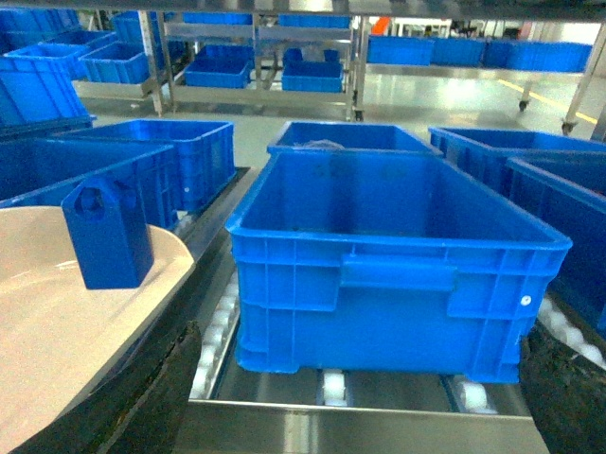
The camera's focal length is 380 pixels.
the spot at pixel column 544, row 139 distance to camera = 106.4 cm
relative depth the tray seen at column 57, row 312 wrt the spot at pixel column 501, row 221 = -16.8 cm
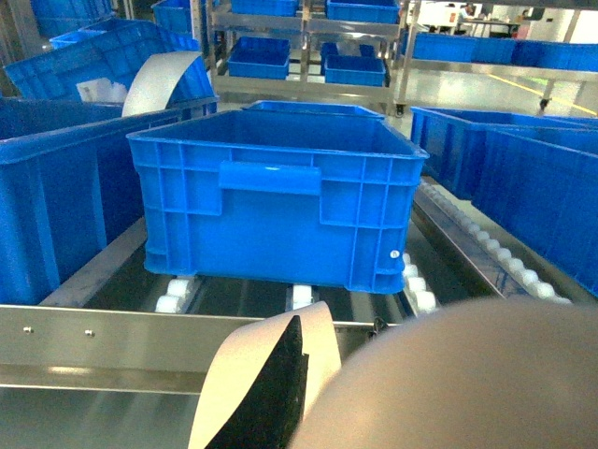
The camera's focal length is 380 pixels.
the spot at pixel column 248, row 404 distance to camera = 7.6 cm
